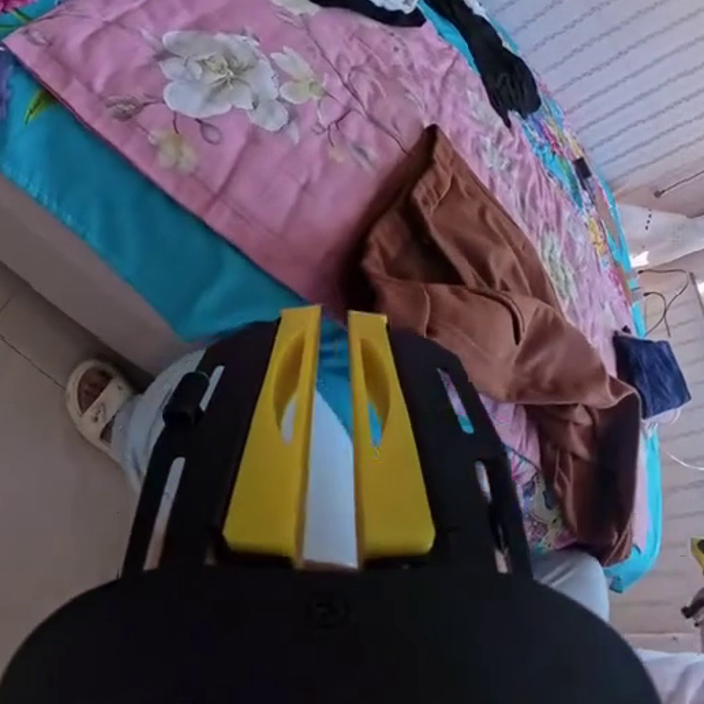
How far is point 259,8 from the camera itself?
30.2 cm

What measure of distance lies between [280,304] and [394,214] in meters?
0.13

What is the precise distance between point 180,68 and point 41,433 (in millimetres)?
658

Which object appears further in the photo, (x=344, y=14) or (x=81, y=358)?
(x=81, y=358)

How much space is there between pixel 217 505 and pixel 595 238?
1448 millimetres

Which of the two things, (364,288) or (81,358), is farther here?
(81,358)

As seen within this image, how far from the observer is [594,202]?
52.92 inches

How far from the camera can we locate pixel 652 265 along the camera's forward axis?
77.61 inches

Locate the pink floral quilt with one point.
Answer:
[255,104]

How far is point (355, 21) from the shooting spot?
0.45 metres

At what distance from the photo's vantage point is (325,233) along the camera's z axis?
0.32m

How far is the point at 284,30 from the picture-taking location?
0.32 metres

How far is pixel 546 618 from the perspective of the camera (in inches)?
1.90

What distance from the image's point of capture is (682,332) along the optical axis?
173.8 centimetres

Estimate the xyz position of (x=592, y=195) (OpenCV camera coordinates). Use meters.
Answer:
(1.038, -0.637, 1.366)

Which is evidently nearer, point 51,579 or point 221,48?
point 221,48

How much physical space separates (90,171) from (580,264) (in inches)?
39.44

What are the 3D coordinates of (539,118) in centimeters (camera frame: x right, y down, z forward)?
(69.5, -83.0, 113.6)

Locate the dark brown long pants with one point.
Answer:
(501, 309)
